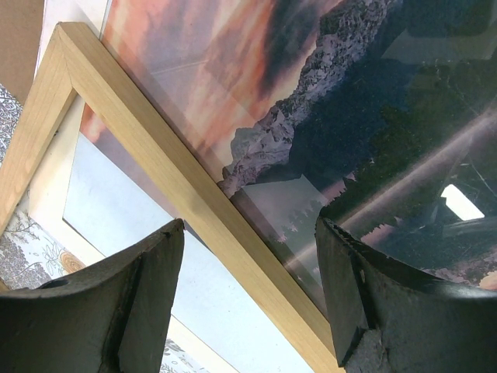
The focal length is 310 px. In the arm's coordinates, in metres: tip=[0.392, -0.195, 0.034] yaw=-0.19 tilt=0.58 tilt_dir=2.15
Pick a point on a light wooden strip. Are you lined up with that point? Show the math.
Light wooden strip: at (99, 79)
Spot straight below the gripper: (262, 211)
Gap right in the image ≈ -0.079 m
Gap up in the image ≈ 0.066 m
Image right, in the arm's axes = (cos(yaw), sin(yaw)) = (cos(-0.19), sin(-0.19)) = (0.982, -0.189)
Image up, in the arm's axes = (-sin(yaw), cos(yaw)) = (0.189, 0.982)
Move = gap right × image right + gap up × image up = -0.079 × (0.982, -0.189) + 0.066 × (0.189, 0.982) = (-0.065, 0.080) m
Goal = tip + move = (0.392, -0.195) + (-0.065, 0.080) = (0.327, -0.115) m
Length of the move = √((-0.065)² + 0.080²) = 0.103 m
Lined up (within 0.02 m)? 0.103 ≥ 0.02, so no
